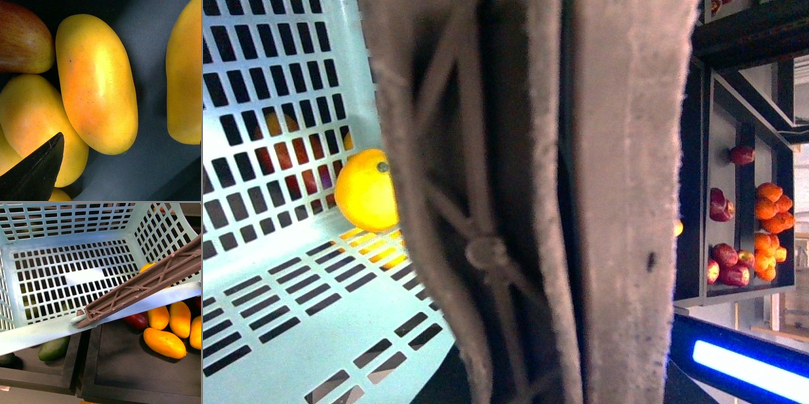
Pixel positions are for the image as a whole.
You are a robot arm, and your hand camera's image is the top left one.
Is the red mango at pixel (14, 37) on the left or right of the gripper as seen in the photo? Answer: left
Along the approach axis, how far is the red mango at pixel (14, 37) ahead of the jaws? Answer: 6.0 cm
